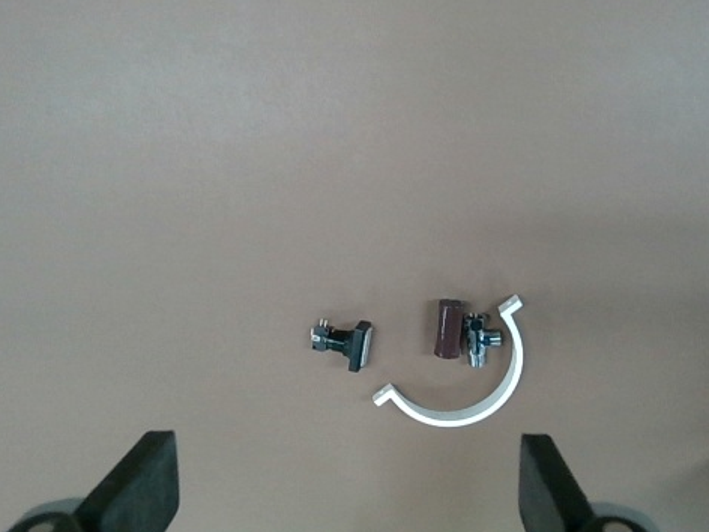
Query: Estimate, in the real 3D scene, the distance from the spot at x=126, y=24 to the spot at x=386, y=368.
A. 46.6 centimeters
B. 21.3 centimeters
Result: A
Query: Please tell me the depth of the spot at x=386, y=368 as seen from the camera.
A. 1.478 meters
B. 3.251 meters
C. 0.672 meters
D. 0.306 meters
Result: C
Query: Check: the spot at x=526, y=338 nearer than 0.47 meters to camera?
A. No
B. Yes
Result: A
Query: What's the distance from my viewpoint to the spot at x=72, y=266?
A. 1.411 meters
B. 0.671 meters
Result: B
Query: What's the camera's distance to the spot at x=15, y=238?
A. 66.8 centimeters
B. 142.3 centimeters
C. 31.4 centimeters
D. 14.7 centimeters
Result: A
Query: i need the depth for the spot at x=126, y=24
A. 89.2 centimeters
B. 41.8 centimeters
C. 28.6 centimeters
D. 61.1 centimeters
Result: D
